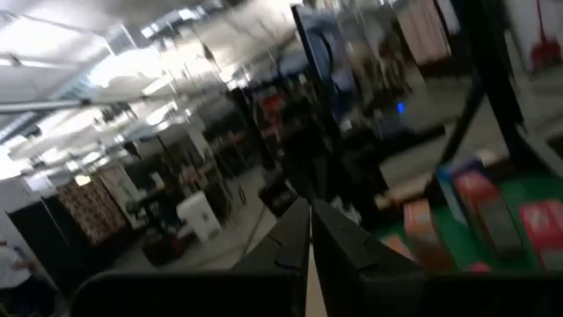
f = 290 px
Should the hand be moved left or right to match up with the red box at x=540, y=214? right
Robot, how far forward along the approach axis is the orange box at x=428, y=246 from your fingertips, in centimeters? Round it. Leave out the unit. 27
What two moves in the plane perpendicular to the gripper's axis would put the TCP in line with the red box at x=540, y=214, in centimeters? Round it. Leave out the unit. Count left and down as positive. (-29, 12)
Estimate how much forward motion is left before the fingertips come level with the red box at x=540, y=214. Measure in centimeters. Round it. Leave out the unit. 19
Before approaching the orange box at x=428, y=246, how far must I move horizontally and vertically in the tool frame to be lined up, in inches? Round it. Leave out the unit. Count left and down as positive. (-8, 8)
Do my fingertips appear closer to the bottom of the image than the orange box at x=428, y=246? no
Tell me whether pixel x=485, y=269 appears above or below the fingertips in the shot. below
